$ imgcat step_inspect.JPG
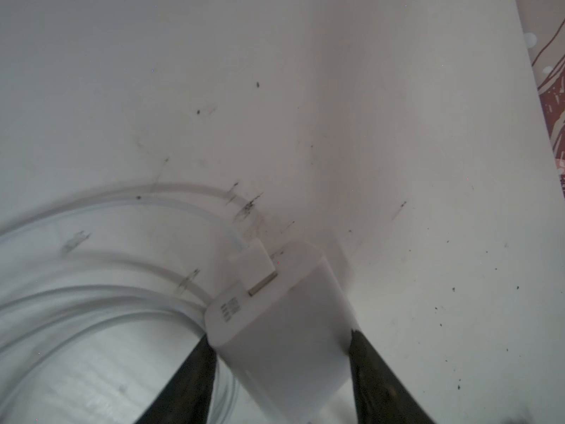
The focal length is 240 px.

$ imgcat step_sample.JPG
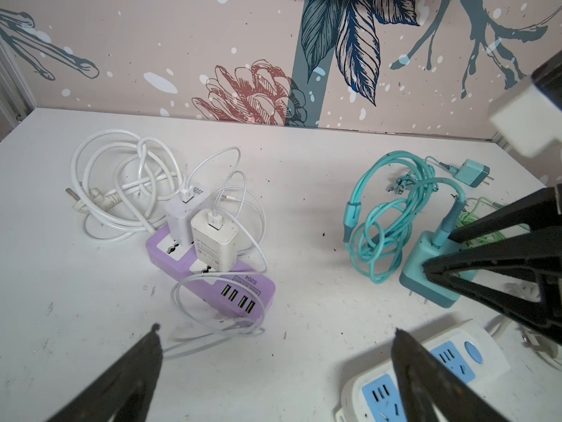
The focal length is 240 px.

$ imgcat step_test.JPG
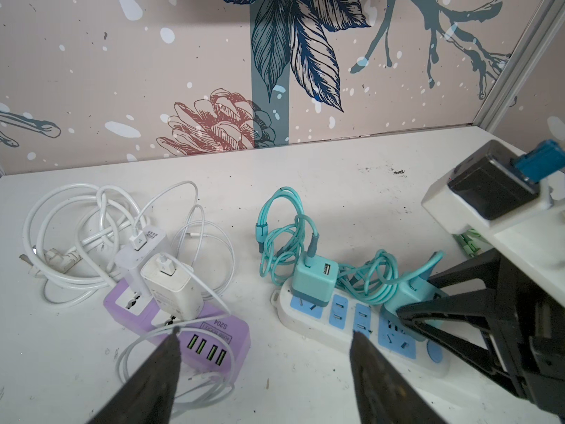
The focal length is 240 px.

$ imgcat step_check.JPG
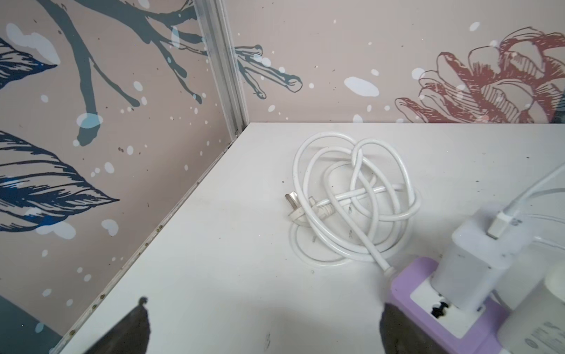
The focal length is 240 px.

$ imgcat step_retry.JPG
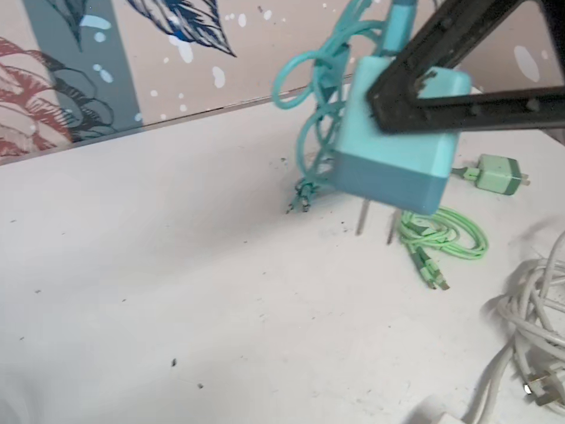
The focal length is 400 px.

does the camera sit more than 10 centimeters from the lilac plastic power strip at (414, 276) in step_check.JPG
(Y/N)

Y

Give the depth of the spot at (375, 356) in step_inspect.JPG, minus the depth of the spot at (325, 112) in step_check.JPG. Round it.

-43 centimeters

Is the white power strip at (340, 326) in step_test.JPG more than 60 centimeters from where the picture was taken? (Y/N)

N

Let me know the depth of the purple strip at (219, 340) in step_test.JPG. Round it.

22 centimeters

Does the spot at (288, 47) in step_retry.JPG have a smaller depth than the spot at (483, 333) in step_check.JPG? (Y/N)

N

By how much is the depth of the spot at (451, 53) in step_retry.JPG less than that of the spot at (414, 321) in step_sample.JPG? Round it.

18 centimeters

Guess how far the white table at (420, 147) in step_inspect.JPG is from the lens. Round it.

14 centimeters

